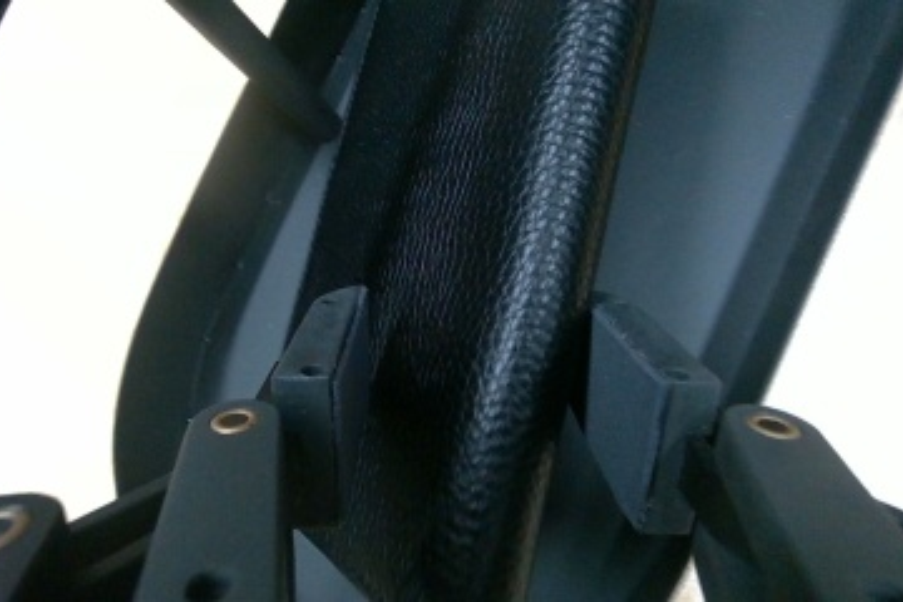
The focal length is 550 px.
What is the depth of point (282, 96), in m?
0.163
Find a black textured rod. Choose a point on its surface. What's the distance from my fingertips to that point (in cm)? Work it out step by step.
Where the fingertips would meet: at (463, 337), depth ≈ 11.4 cm
Black textured rod: at (274, 68), depth ≈ 15.5 cm
Forward = object depth - fingertip depth = 15.5 - 11.4 = 4.1 cm
Right of the fingertips ≈ -5.0 cm
Down from the fingertips ≈ -7.4 cm
Distance = √(forward² + right² + down²) = √(4.1² + (-5.0)² + (-7.4)²) = 9.8 cm
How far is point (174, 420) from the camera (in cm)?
17.1
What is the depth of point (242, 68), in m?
0.149
